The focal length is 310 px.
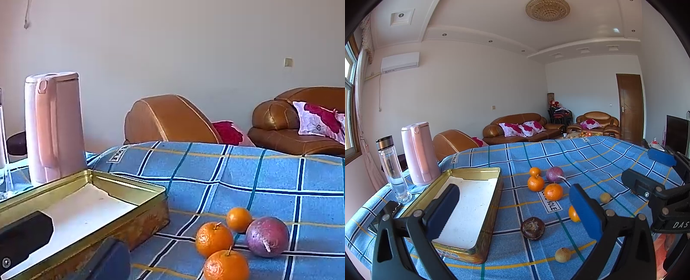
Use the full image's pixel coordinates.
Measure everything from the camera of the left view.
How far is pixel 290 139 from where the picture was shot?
2.308 m

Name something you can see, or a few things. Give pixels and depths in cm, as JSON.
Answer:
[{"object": "purple round fruit", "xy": [267, 237], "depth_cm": 32.4}]

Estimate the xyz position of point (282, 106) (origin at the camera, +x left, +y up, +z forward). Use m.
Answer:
(-0.985, 0.305, 2.653)

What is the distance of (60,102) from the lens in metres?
0.589

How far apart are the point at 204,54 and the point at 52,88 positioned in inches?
92.41

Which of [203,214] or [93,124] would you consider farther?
[93,124]

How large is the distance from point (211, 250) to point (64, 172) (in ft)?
1.275

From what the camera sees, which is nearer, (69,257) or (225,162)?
(69,257)

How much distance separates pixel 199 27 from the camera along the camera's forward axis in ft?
8.796

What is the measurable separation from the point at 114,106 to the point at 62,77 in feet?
6.954

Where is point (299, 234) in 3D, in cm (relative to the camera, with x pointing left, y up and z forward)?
(-16.9, -13.1, 38.5)

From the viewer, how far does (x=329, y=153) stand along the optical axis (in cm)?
211.5

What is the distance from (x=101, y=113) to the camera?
2.663 meters

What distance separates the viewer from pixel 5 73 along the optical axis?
2.402 m

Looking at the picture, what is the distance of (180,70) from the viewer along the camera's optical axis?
2729mm

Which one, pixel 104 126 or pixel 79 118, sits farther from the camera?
pixel 104 126

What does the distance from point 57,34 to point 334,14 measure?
285.6 cm

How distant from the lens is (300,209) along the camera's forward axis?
44.2 cm
